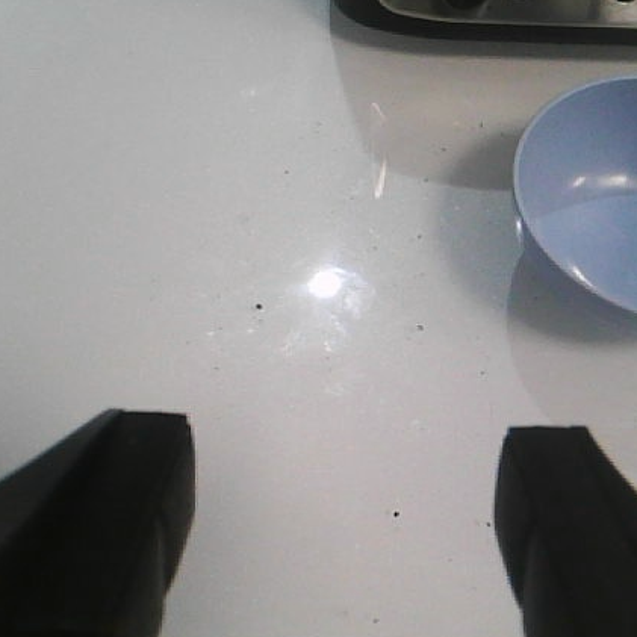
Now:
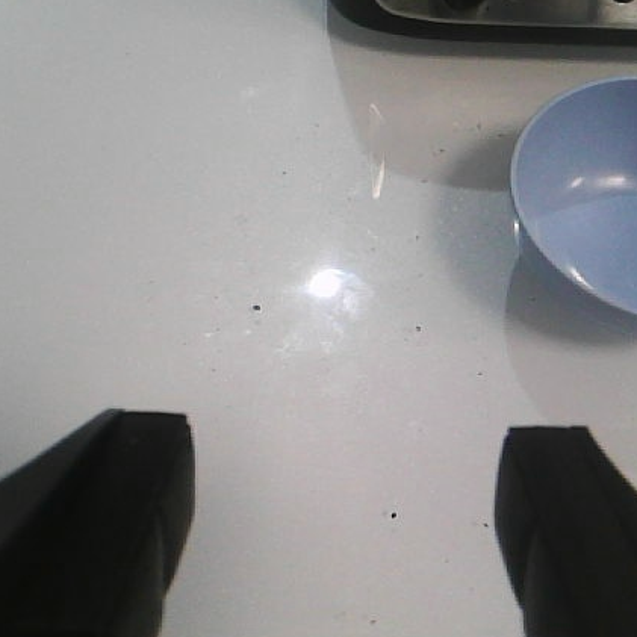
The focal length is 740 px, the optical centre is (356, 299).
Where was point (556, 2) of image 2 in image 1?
[558, 1]
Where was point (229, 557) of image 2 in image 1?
[231, 556]
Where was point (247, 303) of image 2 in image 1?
[249, 302]
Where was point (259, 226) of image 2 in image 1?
[261, 225]
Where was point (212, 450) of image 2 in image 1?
[214, 449]
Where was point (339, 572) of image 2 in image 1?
[341, 572]
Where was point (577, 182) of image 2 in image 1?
[579, 181]
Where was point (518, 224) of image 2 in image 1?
[520, 223]
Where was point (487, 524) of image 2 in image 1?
[489, 523]
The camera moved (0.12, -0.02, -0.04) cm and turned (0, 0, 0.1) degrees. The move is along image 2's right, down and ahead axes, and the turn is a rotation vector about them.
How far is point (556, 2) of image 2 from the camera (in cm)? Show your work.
Same point in image 1: (558, 1)
Lens distortion: small
Corrected for the turn = (558, 1) rotated by (0, 0, -0.1) degrees = (557, 1)
Parallax in x = 557 − 556 = 1 px, too small to triangulate
Depth by eye ≈ 41.0 cm
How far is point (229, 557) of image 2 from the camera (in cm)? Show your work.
Same point in image 1: (231, 556)
Lens distortion: small
Corrected for the turn = (231, 556) rotated by (0, 0, -0.1) degrees = (231, 556)
Parallax in x = 231 − 229 = 2 px, too small to triangulate
Depth by eye ≈ 30.2 cm
